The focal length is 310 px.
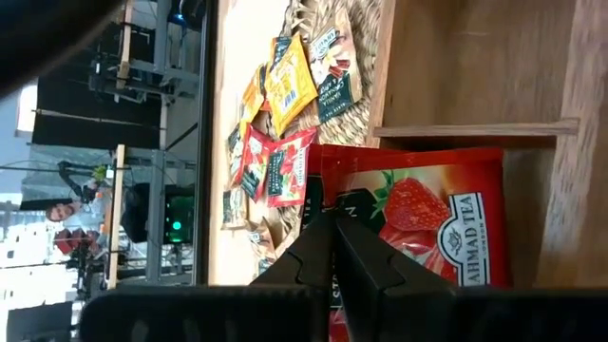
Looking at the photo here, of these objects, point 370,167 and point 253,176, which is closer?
point 370,167

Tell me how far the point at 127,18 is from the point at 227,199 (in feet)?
11.24

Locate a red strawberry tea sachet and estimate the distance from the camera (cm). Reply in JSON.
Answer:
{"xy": [418, 223], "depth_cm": 11.2}

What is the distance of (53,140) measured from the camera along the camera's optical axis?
136.68 inches

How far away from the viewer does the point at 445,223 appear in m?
0.11

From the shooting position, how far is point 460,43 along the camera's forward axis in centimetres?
14.9

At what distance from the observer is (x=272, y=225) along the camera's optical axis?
324mm

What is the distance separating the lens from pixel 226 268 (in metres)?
0.42

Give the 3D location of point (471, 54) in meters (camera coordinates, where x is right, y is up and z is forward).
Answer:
(0.079, 0.057, 0.146)

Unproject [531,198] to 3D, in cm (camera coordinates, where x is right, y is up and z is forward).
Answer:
(8.7, -0.9, 11.8)

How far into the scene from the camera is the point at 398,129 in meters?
0.13

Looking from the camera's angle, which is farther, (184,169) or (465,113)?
(184,169)

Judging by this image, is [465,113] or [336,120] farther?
[336,120]

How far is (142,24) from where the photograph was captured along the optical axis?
3126mm

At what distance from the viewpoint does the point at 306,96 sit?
0.26 metres

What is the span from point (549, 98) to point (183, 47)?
3.85 meters

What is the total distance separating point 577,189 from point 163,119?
15.176ft
